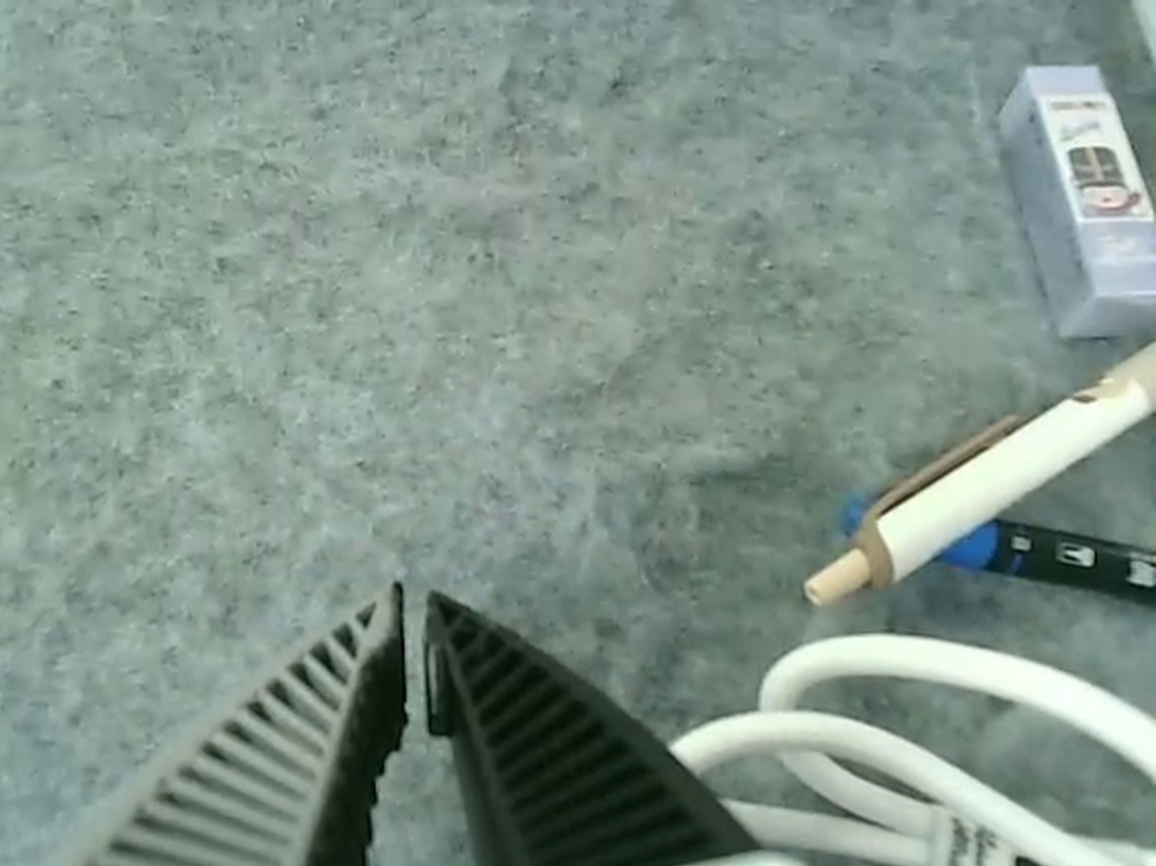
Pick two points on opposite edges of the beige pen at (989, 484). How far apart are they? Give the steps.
Real size ≈ 1.3 cm
Opposite edges: (963, 444), (1005, 507)
Size in the image = sqrt((1005 - 963)^2 + (507 - 444)^2) = 76 px
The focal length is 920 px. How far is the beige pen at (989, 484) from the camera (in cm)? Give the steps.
Distance from the camera = focal length * real size / size in the image = 920 * 1.3 / 76 = 15.7 cm
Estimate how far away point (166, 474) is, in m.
0.191
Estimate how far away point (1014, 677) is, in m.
0.143
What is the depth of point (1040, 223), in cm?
18.9
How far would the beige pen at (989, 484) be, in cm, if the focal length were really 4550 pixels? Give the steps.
Distance from the camera = focal length * real size / size in the image = 4550 * 1.3 / 76 = 77.8 cm
